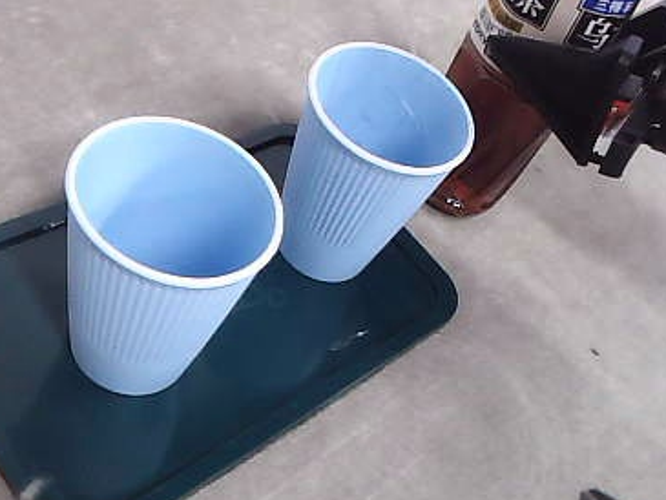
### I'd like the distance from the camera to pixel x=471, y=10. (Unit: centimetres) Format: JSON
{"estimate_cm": 71}

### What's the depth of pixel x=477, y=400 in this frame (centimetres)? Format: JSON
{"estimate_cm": 46}

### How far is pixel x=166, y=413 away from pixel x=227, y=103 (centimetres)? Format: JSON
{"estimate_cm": 23}

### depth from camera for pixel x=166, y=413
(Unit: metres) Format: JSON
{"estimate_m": 0.38}

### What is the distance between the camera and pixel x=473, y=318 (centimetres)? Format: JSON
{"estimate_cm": 50}

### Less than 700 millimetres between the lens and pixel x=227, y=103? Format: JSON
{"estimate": true}

